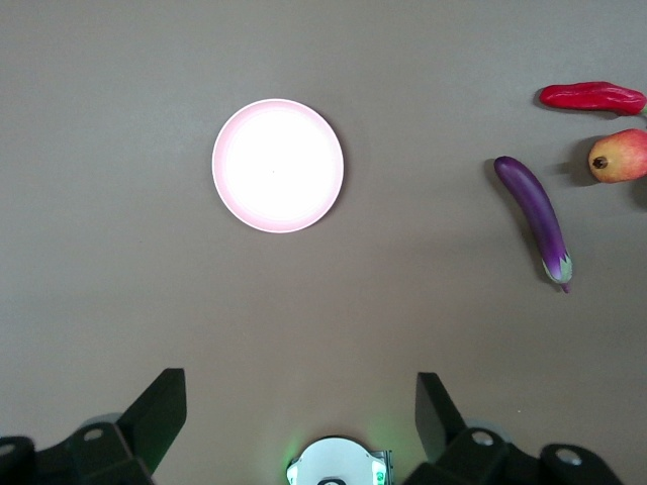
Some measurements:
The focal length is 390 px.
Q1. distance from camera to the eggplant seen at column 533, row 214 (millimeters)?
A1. Somewhere near 586 millimeters.

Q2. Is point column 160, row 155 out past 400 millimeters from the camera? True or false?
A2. true

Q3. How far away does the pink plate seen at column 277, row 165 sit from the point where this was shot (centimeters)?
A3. That's 59.9 centimeters.

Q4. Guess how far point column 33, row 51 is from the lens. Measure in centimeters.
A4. Somewhere near 58.1 centimeters.

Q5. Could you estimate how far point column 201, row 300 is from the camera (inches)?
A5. Maybe 26.4 inches.

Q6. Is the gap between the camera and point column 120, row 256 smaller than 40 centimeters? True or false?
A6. false

